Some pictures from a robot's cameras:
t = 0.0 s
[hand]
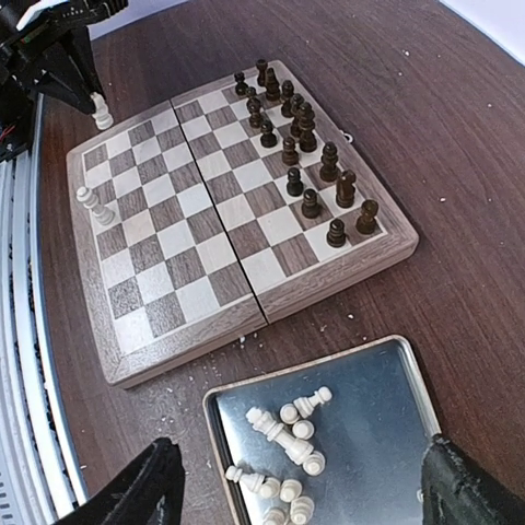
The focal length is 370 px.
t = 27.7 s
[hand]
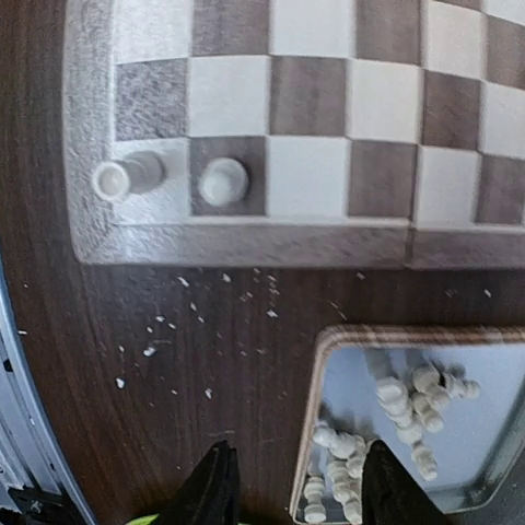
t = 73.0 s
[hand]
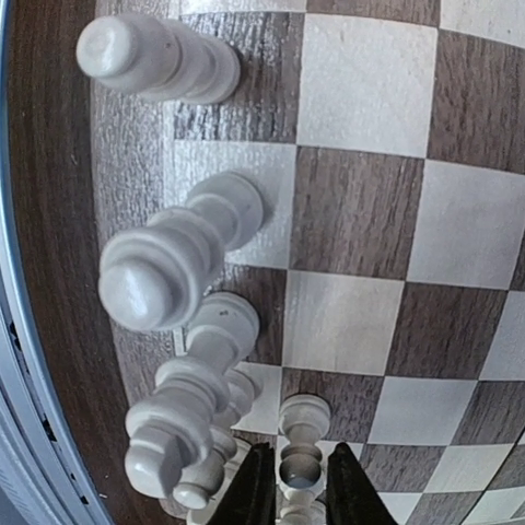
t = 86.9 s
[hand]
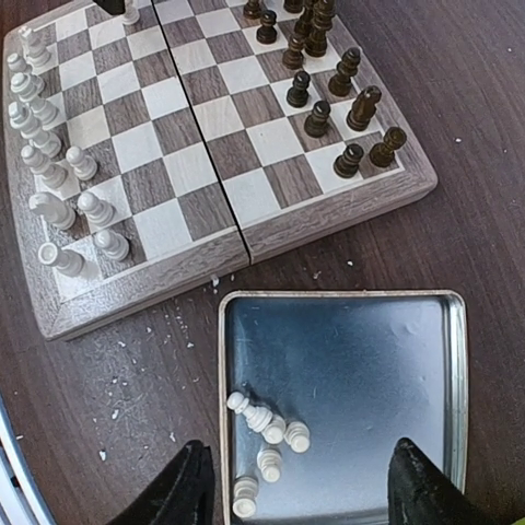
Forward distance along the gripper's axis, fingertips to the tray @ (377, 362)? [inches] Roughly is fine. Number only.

5

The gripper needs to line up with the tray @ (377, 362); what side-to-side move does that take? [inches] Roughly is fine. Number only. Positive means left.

-2

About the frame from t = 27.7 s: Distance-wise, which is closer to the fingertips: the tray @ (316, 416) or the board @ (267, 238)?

board

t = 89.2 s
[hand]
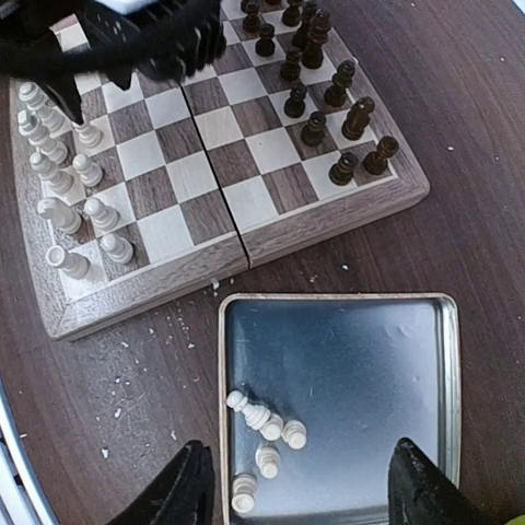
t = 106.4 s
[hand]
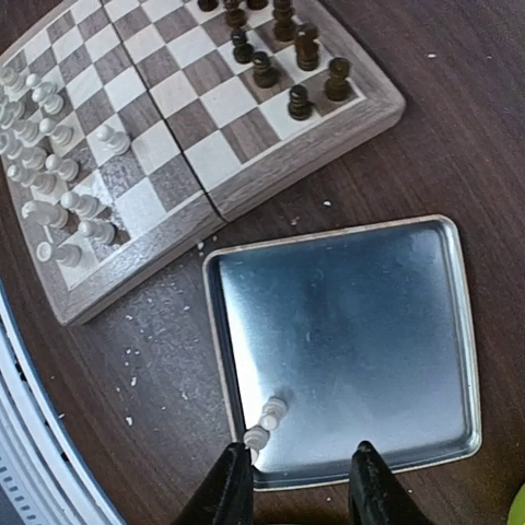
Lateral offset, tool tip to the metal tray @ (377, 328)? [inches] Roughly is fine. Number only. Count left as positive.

-2

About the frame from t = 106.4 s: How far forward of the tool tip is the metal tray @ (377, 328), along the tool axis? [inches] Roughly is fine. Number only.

5

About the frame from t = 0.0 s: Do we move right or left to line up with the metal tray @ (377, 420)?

right

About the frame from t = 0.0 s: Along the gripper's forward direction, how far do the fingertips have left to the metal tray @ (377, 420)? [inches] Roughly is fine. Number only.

5

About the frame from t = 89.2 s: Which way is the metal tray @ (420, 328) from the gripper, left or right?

right

